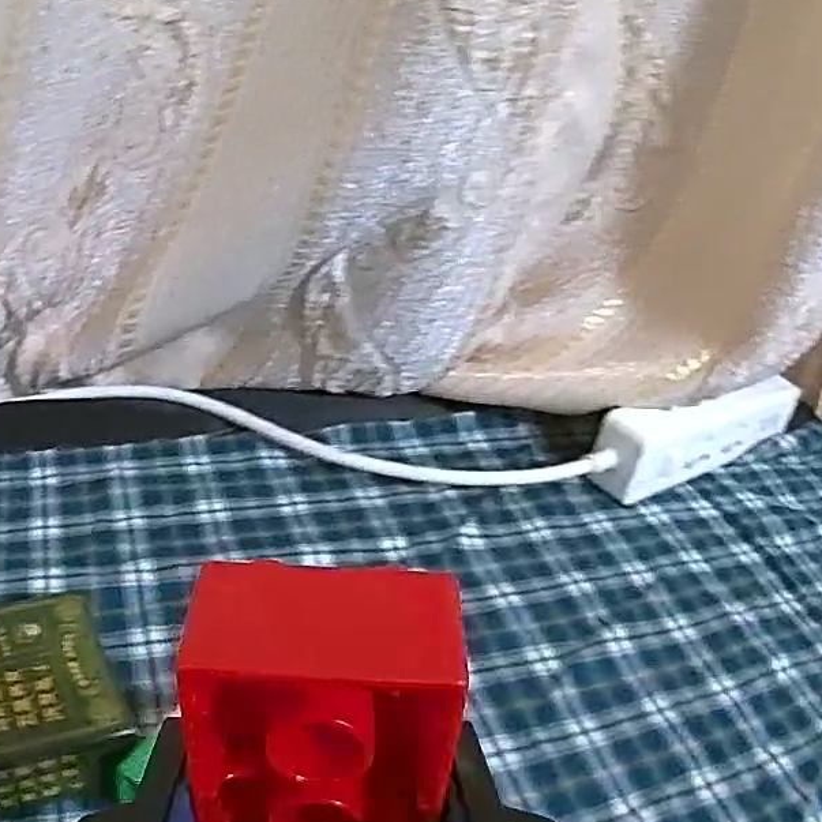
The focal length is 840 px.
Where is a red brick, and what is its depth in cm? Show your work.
Pixel: (321, 746)
Opposite edges: (184, 746), (454, 761)
Size in pixels = √((454 - 184)² + (761 - 746)²) = 270 px
Real size ≈ 3.2 cm
Distance from the camera = focal length · real size / size in pixels = 840 · 3.2 / 270 = 10.0 cm
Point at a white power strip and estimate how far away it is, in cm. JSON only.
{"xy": [699, 432], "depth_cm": 43.3}
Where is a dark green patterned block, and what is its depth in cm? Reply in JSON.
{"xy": [14, 701], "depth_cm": 24.9}
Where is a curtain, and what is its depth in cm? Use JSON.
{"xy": [175, 10], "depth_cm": 32.1}
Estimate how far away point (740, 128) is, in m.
0.385
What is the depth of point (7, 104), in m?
0.327
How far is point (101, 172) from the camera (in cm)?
35.8
